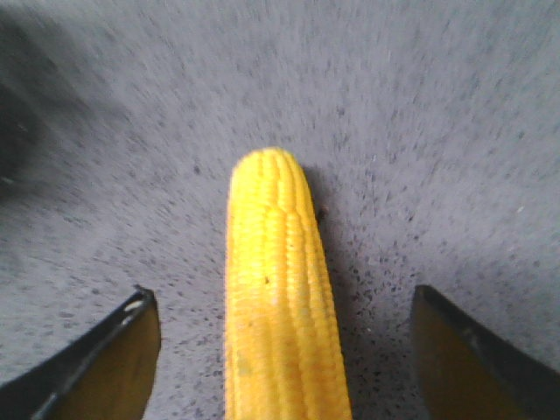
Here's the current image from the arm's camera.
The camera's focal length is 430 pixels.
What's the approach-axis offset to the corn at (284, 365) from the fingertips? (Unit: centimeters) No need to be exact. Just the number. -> 3
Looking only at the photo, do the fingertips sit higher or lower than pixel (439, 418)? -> higher
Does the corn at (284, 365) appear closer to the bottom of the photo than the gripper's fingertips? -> yes
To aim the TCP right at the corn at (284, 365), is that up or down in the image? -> down
